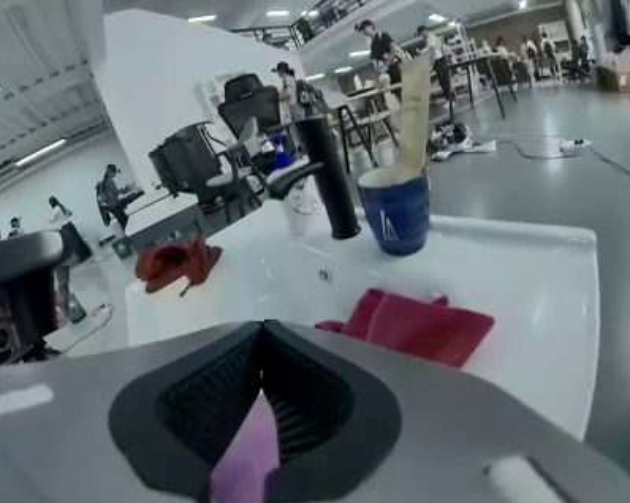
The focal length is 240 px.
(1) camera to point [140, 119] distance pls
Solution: The camera is 7.6 ft from point [140, 119].
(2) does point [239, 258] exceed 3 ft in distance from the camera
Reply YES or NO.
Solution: NO.
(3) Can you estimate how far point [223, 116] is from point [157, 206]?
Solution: roughly 3.0 ft
